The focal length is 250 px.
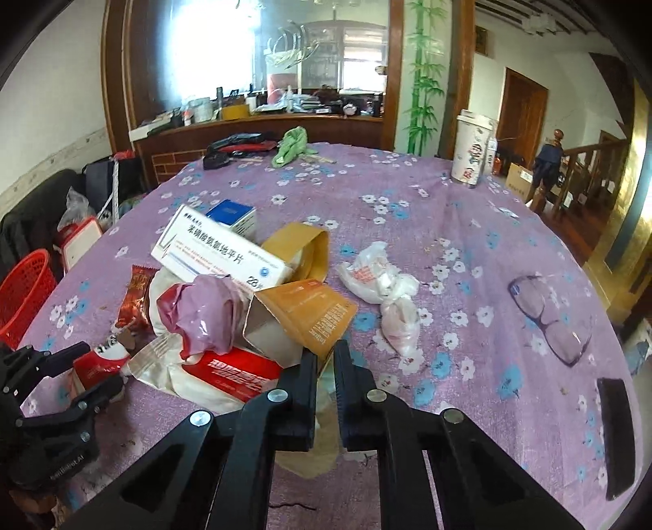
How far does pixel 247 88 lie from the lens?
30.42 inches

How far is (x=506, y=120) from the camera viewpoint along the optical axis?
2656 millimetres

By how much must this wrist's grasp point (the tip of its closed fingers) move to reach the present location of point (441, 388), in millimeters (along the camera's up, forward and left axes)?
(-46, 36, -92)

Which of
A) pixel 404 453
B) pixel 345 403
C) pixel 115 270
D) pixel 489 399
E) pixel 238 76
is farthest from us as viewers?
pixel 238 76

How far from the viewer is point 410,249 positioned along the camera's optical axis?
0.295m

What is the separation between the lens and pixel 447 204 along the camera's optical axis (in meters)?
0.398

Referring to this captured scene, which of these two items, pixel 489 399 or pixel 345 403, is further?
pixel 489 399

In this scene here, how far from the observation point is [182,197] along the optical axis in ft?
1.353

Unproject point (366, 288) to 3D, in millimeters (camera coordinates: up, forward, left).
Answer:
(-6, 211, -38)

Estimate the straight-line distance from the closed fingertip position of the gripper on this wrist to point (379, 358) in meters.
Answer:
0.079

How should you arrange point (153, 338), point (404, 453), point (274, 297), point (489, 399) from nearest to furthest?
point (404, 453), point (274, 297), point (489, 399), point (153, 338)

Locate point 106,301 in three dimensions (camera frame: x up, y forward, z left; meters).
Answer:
(-0.024, 0.219, 0.261)

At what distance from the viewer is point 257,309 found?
124 mm

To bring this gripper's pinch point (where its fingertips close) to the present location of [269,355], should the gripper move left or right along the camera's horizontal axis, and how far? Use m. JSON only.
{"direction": "left", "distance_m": 0.028}

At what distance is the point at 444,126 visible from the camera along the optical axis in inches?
29.96

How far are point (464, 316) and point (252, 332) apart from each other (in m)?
0.198

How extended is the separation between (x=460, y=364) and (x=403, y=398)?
6.1 centimetres

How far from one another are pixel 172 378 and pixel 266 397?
0.075 metres

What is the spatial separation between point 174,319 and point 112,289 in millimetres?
214

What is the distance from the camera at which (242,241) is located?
0.170m

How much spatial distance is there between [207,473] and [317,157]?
0.643m

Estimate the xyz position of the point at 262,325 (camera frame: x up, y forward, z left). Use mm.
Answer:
(-22, 125, 30)

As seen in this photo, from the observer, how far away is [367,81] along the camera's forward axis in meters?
0.744

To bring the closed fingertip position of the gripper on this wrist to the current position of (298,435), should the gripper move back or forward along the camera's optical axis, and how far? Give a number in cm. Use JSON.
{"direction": "back", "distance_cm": 6.5}

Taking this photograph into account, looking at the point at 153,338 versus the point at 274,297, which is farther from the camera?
the point at 153,338

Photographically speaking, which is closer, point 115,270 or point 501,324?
point 501,324

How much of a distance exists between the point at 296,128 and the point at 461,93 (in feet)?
1.954
